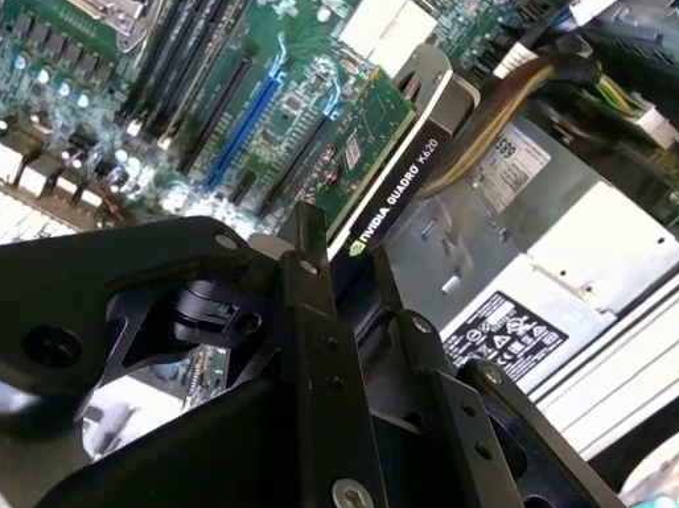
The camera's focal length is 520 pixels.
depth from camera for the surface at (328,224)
About 14.1 centimeters
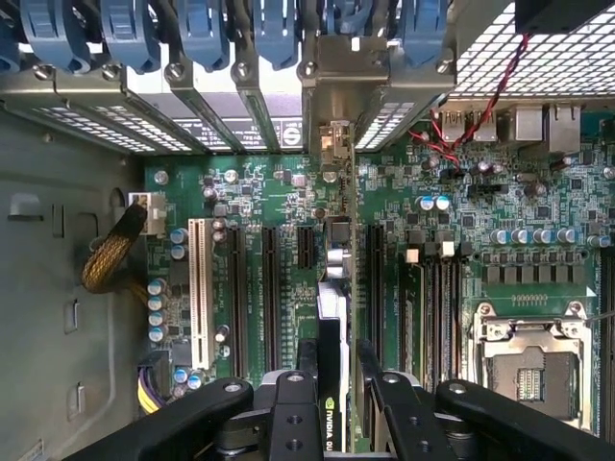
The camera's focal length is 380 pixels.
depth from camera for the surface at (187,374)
About 22.2 centimeters
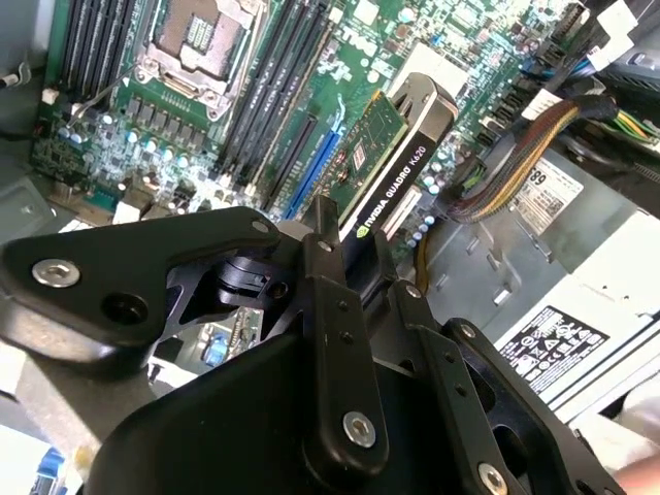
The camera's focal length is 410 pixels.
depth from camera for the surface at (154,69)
About 29.0 centimeters
